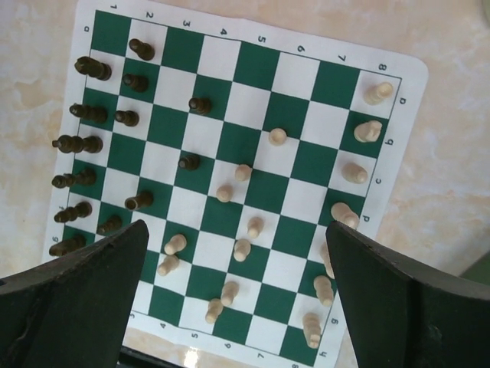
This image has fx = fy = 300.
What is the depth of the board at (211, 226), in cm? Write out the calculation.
Physical size ≈ 33.4 cm
Edges: (186, 344), (256, 23)
Size in the image = √((256 − 186)² + (344 − 23)²) = 329 px
Distance = focal length × physical size / size in the image = 300 × 33.4 / 329 = 30.5 cm
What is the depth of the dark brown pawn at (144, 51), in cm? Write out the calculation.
Physical size ≈ 2.5 cm
Edges: (131, 39), (152, 58)
Size in the image = √((152 − 131)² + (58 − 39)²) = 28 px
Distance = focal length × physical size / size in the image = 300 × 2.5 / 28 = 26.8 cm
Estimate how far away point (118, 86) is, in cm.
29.6
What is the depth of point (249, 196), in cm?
29.5
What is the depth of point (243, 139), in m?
0.288
